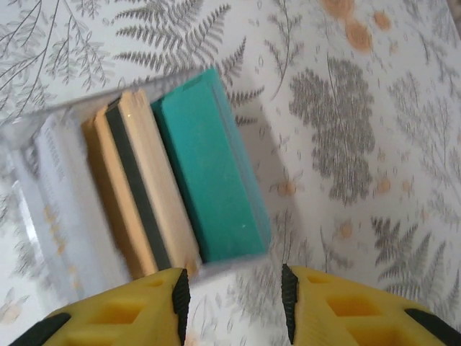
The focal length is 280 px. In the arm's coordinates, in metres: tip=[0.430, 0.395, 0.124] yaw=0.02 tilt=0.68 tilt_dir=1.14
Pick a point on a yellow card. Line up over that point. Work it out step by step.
Yellow card: at (148, 195)
Where the gripper would land: (204, 262)
Offset right in the image ~ -0.026 m
Offset up in the image ~ 0.032 m
Image right, in the arm's axes = (cos(yaw), sin(yaw)) = (cos(0.02), sin(0.02)) = (1.000, 0.020)
Image up, in the arm's axes = (-sin(yaw), cos(yaw)) = (-0.020, 1.000)
Move = offset right * image right + offset up * image up = -0.026 * (1.000, 0.020) + 0.032 * (-0.020, 1.000) = (-0.027, 0.031) m
Goal = tip + move = (0.430, 0.395) + (-0.027, 0.031) = (0.403, 0.426) m
Length of the move = sqrt((-0.027)**2 + 0.031**2) = 0.041 m
Lined up to begin with (within 0.02 m)? 0.041 >= 0.02, so no
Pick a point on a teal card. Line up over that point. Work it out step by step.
Teal card: at (212, 174)
Where the gripper would land: (204, 262)
Offset right in the image ~ 0.004 m
Offset up in the image ~ 0.042 m
Image right, in the arm's axes = (cos(yaw), sin(yaw)) = (cos(0.02), sin(0.02)) = (1.000, 0.020)
Image up, in the arm's axes = (-sin(yaw), cos(yaw)) = (-0.020, 1.000)
Move = offset right * image right + offset up * image up = 0.004 * (1.000, 0.020) + 0.042 * (-0.020, 1.000) = (0.003, 0.042) m
Goal = tip + move = (0.430, 0.395) + (0.003, 0.042) = (0.433, 0.437) m
Length of the move = sqrt(0.003**2 + 0.042**2) = 0.042 m
Lined up to begin with (within 0.02 m)? 0.042 >= 0.02, so no
